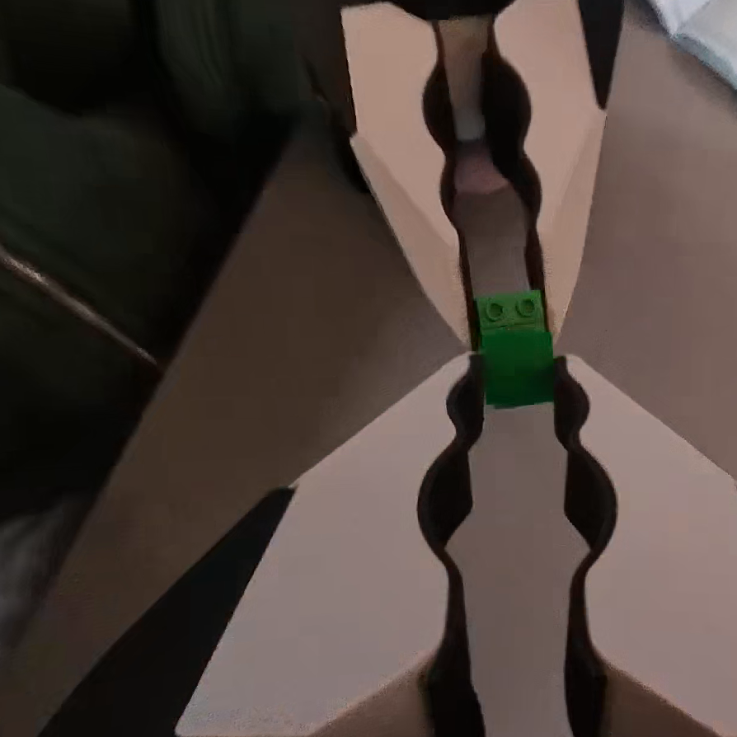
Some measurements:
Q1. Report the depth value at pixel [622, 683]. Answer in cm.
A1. Estimated at 6 centimetres.

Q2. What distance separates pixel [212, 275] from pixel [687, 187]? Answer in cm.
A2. My estimate is 22 centimetres.

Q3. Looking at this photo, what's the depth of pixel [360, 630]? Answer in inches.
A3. Roughly 3 inches.

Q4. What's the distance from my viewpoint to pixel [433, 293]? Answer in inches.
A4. Estimated at 7 inches.

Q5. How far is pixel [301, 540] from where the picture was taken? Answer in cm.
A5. The camera is 9 centimetres from pixel [301, 540].

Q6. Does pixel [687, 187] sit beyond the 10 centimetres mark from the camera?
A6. Yes

